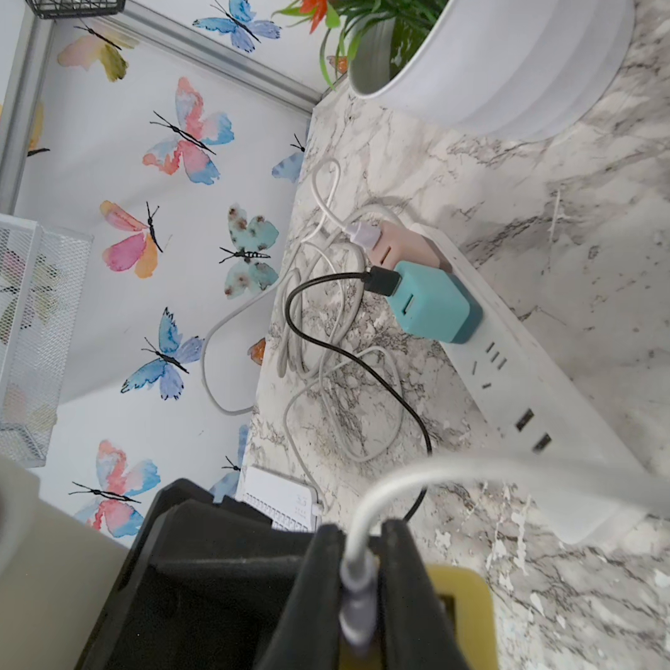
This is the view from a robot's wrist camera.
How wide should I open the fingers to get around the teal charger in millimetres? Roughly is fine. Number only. 53
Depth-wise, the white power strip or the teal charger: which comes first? white power strip
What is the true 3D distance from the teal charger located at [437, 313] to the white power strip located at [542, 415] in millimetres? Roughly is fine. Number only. 70
